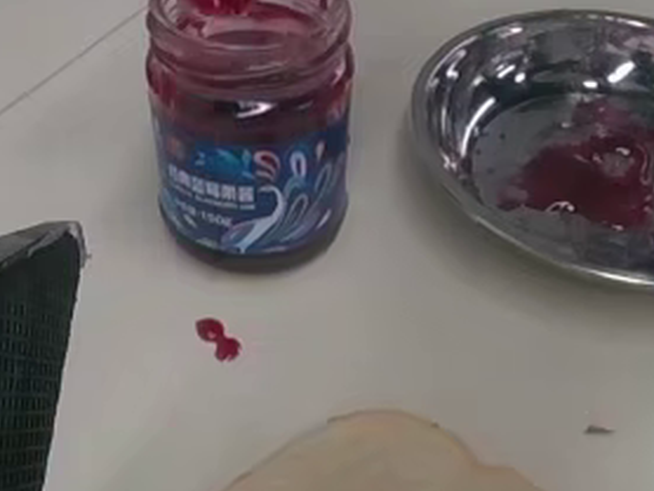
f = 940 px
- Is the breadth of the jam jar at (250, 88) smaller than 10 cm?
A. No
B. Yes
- B.
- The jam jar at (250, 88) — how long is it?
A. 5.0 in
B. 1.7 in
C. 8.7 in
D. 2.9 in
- D.
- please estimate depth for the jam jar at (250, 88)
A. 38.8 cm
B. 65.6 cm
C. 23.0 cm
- C.
